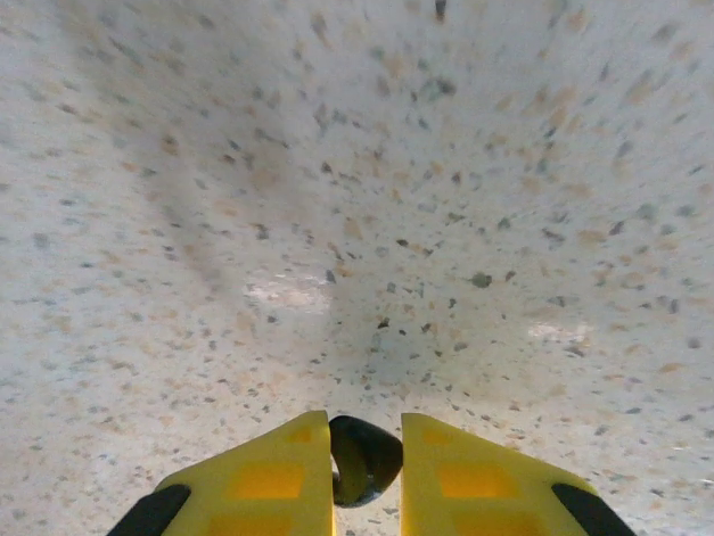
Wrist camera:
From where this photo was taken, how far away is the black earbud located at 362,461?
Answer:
approximately 8.4 centimeters
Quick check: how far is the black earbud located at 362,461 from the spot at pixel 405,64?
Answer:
approximately 7.2 centimeters
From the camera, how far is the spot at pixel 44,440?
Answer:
approximately 14.5 centimeters
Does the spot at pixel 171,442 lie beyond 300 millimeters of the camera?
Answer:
no
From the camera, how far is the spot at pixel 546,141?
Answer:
approximately 7.5 centimeters
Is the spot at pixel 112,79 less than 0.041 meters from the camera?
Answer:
no
